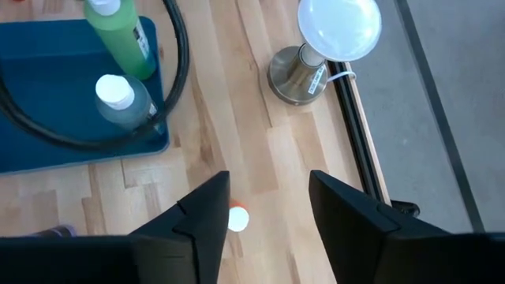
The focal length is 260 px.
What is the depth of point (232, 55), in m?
0.426
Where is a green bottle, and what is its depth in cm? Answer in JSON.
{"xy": [111, 15], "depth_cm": 25.2}
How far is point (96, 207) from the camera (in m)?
0.353
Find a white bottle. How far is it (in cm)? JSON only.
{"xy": [127, 107], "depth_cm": 23.7}
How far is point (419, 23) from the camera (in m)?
1.633
